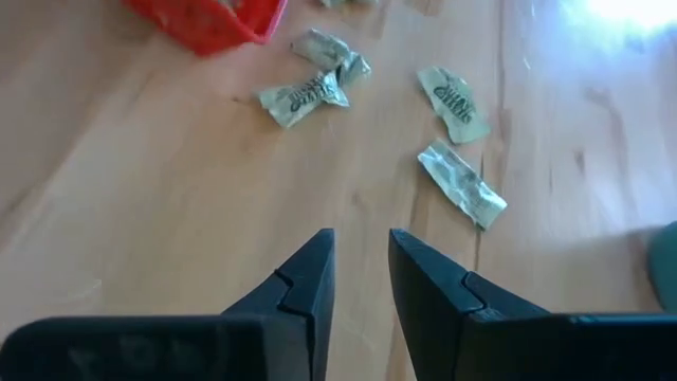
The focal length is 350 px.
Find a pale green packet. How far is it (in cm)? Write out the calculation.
Location: (447, 89)
Endpoints: (435, 66), (473, 140)
Apparent size = sqrt((473 - 435)**2 + (140 - 66)**2) = 83 px
Physical size ~ 6.0 cm
Distance from the camera = focal length * physical size / apparent size = 350 * 6.0 / 83 = 25.3 cm
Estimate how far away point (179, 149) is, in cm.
18.1
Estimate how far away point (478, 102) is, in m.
0.253
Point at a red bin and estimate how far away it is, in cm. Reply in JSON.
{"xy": [209, 26], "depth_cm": 17.6}
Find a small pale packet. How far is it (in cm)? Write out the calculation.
Location: (457, 179)
Endpoints: (425, 149), (495, 218)
Apparent size = sqrt((495 - 425)**2 + (218 - 149)**2) = 98 px
Physical size ~ 6.1 cm
Distance from the camera = focal length * physical size / apparent size = 350 * 6.1 / 98 = 21.8 cm
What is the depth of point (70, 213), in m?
0.156
